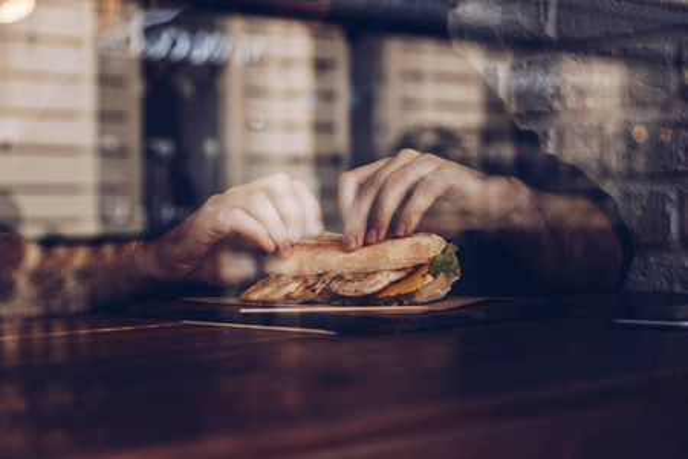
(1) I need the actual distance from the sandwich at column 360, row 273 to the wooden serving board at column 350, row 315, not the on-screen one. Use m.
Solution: 0.15 meters
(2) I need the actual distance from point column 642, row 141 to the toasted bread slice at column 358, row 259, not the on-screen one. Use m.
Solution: 0.57 meters
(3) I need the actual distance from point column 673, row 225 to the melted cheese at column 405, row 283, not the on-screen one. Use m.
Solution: 0.55 meters
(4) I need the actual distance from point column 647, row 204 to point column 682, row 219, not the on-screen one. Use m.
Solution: 0.05 meters
